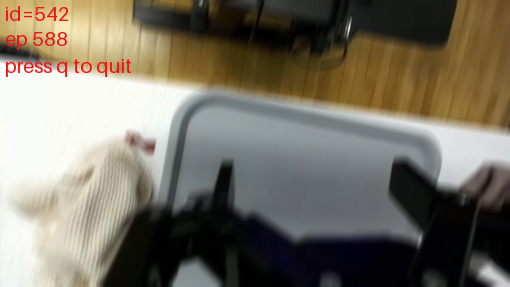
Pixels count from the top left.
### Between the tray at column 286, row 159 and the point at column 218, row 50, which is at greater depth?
The point at column 218, row 50.

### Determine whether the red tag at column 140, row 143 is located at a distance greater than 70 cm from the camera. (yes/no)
No.

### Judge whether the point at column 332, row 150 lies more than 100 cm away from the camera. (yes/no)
No.

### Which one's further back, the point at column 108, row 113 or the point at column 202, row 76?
The point at column 202, row 76.

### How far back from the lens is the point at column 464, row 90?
About 150 cm.

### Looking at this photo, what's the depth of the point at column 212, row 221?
About 10 cm.

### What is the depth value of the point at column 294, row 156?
About 41 cm.

